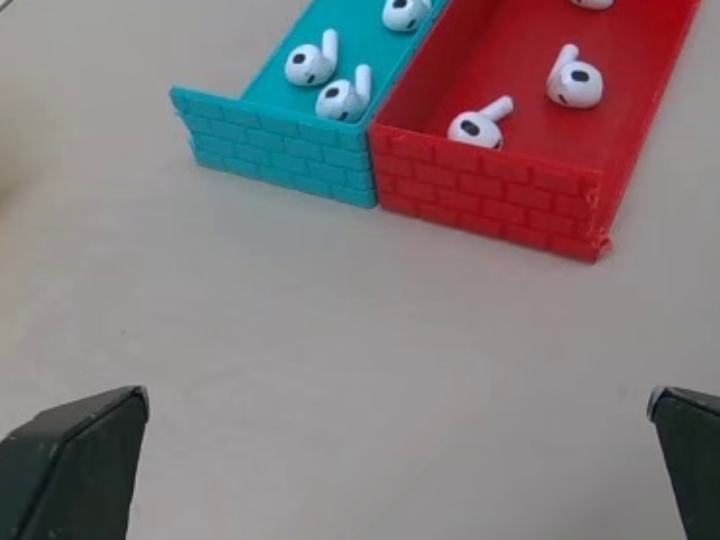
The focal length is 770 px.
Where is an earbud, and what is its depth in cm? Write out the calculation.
Location: (573, 82)
Edges: (554, 68), (603, 92)
Apparent size = sqrt((603 - 554)**2 + (92 - 68)**2) = 55 px
Physical size ~ 1.8 cm
Depth = focal length * physical size / apparent size = 770 * 1.8 / 55 = 25.2 cm
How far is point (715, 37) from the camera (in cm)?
26.3
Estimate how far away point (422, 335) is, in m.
0.219
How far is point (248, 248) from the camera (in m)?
0.248
